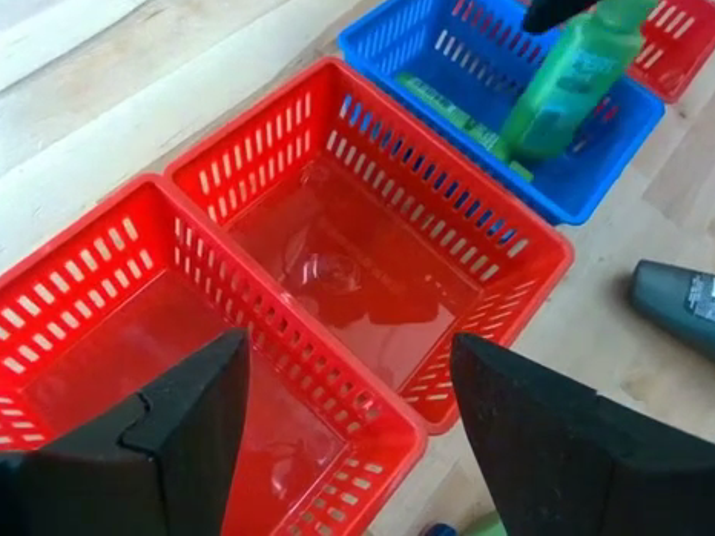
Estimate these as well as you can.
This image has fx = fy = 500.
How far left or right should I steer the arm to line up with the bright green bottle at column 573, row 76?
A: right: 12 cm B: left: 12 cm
A: right: 12 cm
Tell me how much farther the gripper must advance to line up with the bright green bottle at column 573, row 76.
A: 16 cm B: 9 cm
A: 16 cm
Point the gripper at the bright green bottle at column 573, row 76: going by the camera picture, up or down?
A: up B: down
A: up
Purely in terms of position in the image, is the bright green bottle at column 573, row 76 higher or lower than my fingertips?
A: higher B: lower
A: higher
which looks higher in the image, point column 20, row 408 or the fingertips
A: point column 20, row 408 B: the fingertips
B: the fingertips
